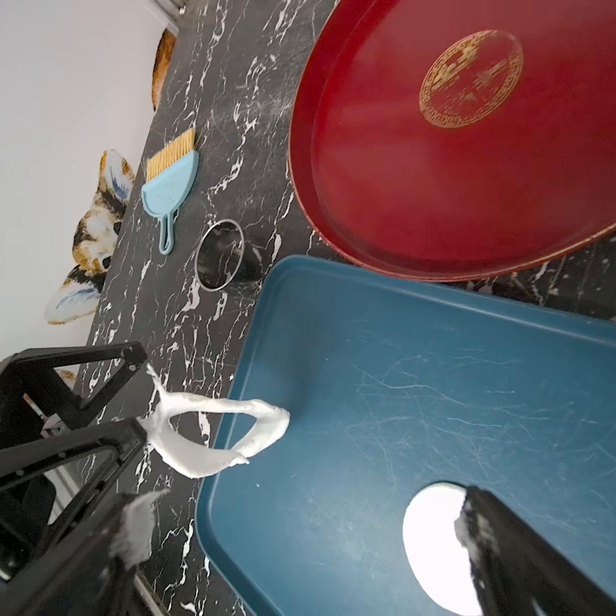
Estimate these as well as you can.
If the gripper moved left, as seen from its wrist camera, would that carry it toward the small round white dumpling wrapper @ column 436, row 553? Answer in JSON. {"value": "no"}
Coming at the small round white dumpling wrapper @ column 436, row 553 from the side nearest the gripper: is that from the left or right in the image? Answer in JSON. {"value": "left"}
